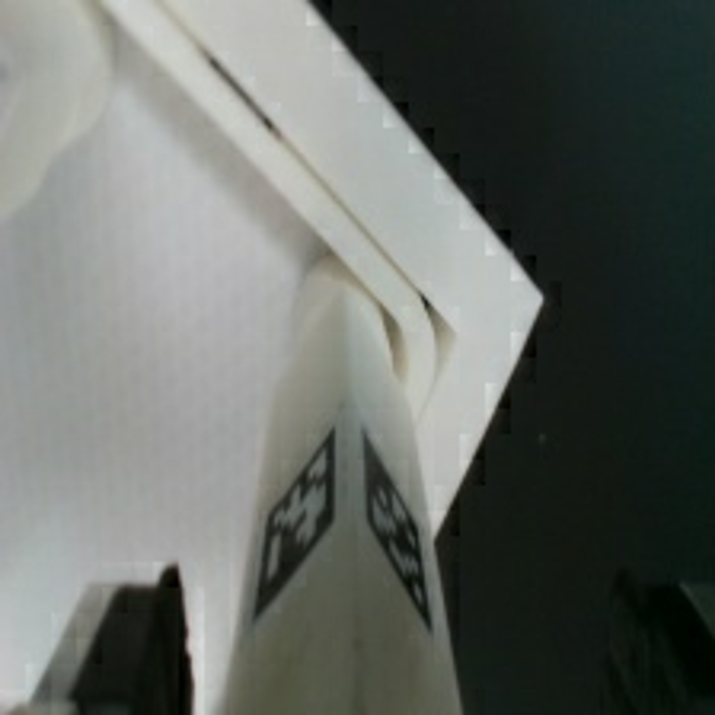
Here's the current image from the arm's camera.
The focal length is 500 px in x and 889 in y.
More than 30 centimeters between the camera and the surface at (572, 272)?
No
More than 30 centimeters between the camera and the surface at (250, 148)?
No
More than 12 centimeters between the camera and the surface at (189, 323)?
Yes
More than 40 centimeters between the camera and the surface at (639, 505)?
No
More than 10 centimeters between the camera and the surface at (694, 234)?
Yes
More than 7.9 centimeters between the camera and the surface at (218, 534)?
Yes
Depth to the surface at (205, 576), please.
20.0 centimeters
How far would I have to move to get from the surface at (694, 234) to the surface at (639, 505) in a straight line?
6.7 centimeters
